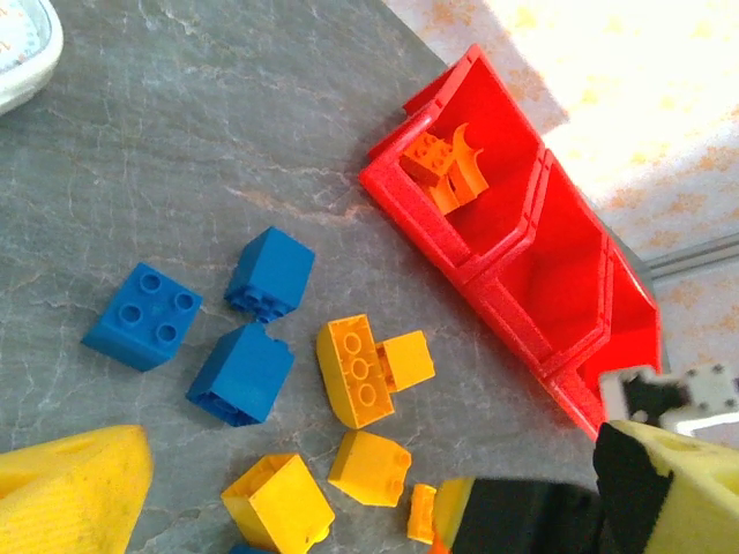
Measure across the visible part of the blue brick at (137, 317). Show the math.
Actual size ≈ 3.2 cm
Endpoints: (111, 302), (181, 343)
Size in pixels = sqrt((181 - 111)^2 + (343 - 302)^2) = 81 px
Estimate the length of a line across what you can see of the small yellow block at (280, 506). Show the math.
Actual size ≈ 4.2 cm
Endpoints: (240, 531), (316, 485)
Size in pixels = sqrt((316 - 240)^2 + (531 - 485)^2) = 89 px
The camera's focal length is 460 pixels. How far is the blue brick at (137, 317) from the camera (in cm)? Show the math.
Distance = focal length * actual size / size in pixels = 460 * 3.2 / 81 = 18.2 cm
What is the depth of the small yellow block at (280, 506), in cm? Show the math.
Distance = focal length * actual size / size in pixels = 460 * 4.2 / 89 = 21.7 cm
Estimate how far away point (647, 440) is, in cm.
7.8
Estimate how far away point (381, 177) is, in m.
0.32
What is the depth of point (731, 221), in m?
0.73
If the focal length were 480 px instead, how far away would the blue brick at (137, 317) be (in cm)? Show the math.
Distance = focal length * actual size / size in pixels = 480 * 3.2 / 81 = 19.0 cm
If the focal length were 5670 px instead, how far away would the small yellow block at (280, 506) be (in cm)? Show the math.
Distance = focal length * actual size / size in pixels = 5670 * 4.2 / 89 = 267.6 cm
